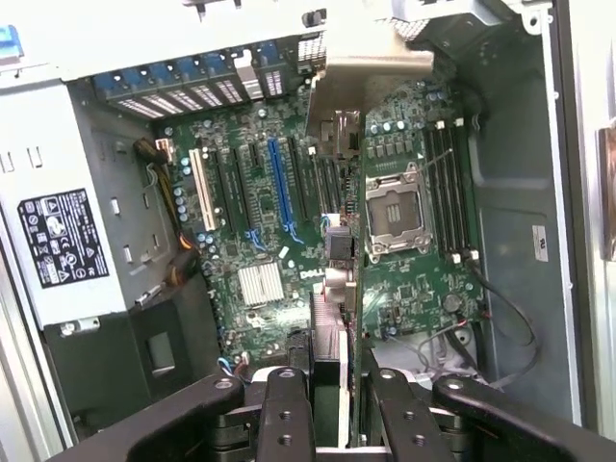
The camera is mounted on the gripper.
Query: Depth estimate for the point at (169, 318), please. A rough figure will do. Don't use digits.
Result: Thirty centimetres.
Query: Tell me the distance between the camera and the point at (465, 436). A rough figure will do. Don't use digits.
Result: Ten centimetres.
Query: Depth to the point at (52, 149), please. A rough figure will do. Don't use digits.
Result: Twenty-six centimetres.
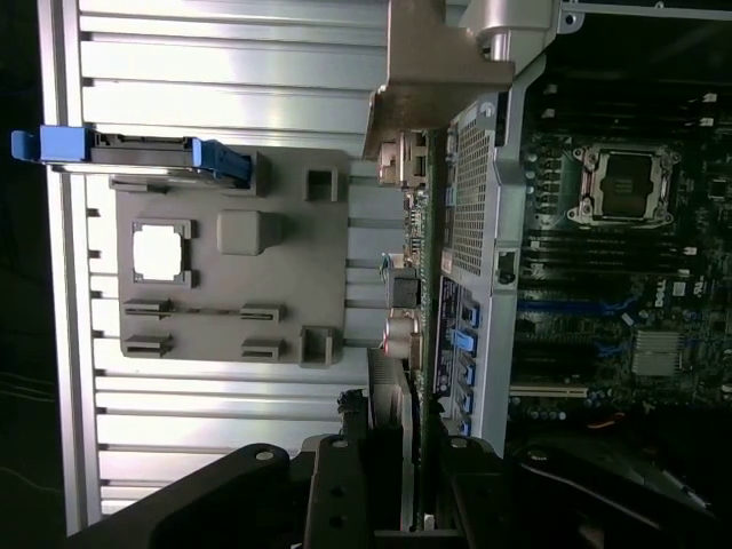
Query: Depth estimate for the point at (454, 33), please. A rough figure will do. Don't use digits.
Result: Eight centimetres.
Query: Tell me the distance between the camera and the point at (490, 436). A rough figure will do. Don't use digits.
Result: Twenty-nine centimetres.
Query: Depth to the point at (132, 491), please. A rough figure will do. Don't use digits.
Result: Forty-seven centimetres.
